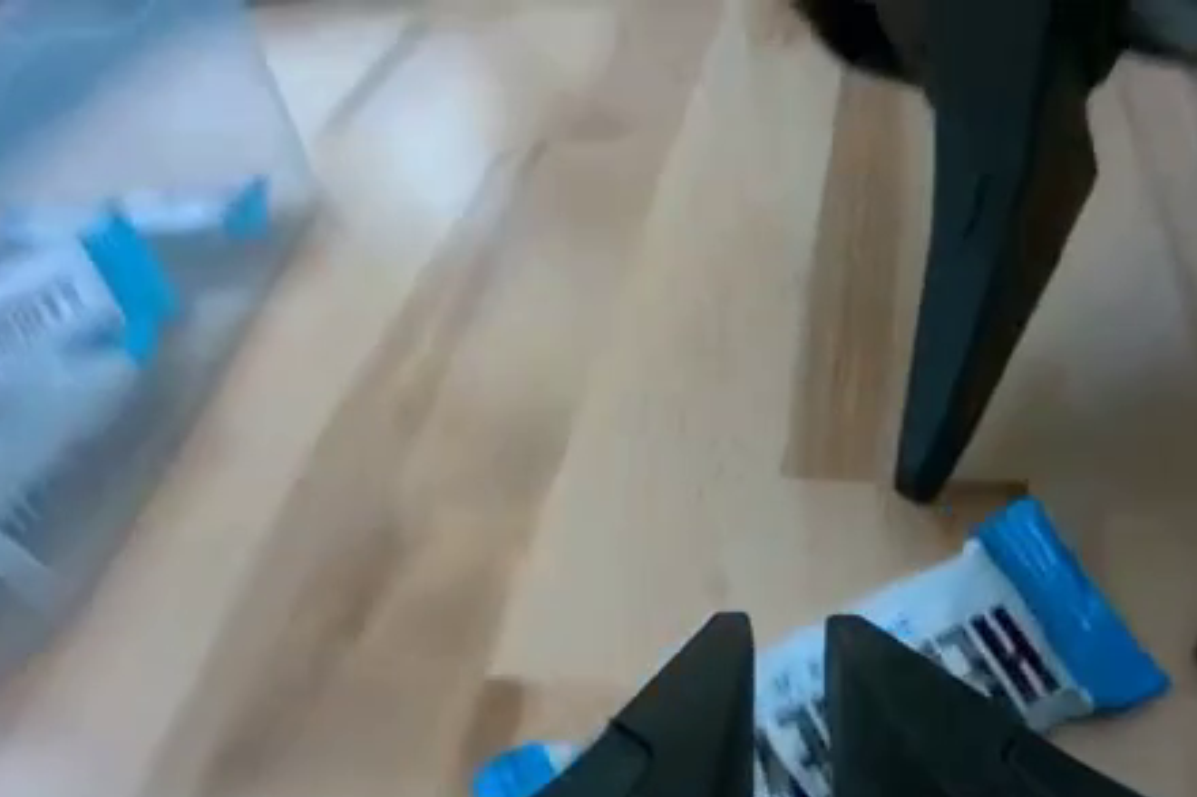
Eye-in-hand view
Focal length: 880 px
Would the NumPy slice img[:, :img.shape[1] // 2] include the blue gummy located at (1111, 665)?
no

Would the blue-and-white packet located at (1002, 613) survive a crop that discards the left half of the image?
yes

